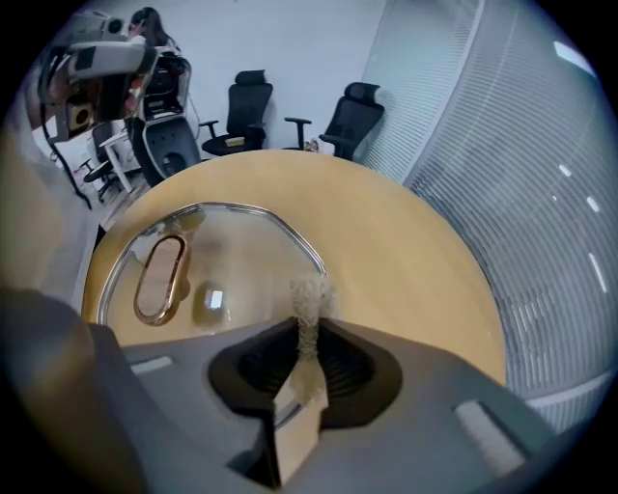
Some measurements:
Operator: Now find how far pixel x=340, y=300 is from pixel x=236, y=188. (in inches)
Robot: 11.0 in
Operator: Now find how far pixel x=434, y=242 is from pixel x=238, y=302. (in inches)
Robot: 17.5 in
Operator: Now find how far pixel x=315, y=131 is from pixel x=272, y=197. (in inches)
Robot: 68.7 in
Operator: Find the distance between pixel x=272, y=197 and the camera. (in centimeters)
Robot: About 27.1 cm.
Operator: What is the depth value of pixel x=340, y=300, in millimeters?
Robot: That's 177 mm.
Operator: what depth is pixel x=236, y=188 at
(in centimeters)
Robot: I'd estimate 26.6 cm.
